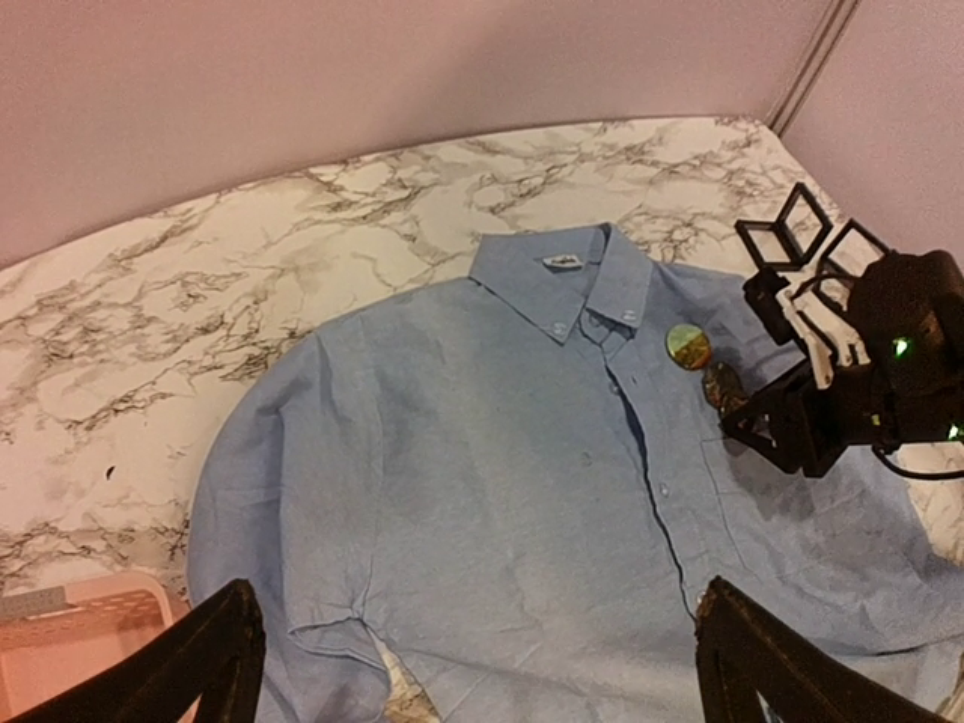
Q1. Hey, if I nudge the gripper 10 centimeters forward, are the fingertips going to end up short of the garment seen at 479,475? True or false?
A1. true

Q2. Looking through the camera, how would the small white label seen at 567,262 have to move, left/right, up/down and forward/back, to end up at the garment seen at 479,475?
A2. left: 8 centimeters, down: 17 centimeters and back: 11 centimeters

